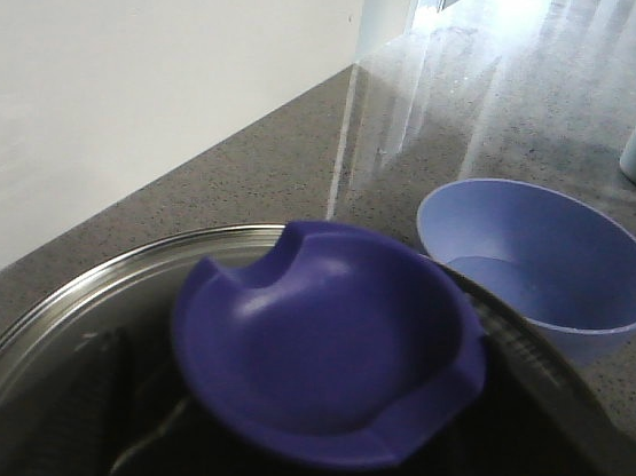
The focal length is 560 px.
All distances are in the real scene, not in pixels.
How far do you reckon point 238,409 is from point 339,78? -> Around 0.629 metres, point to point.
How far do you reckon point 87,371 is from point 47,109? -> Around 0.306 metres, point to point.
How far do you reckon point 122,15 is from point 385,402? -> Around 0.347 metres, point to point.
Let me know the depth of point 441,143. -> Approximately 0.592 metres.
Looking at this photo, would you say point 385,402 is nearer to the camera than point 339,78? True or false? -> true
Depth to point 87,371, please. -> 0.090 metres.
Quick sanity check: point 238,409 more than 0.06 metres out from the camera? True or false? -> true
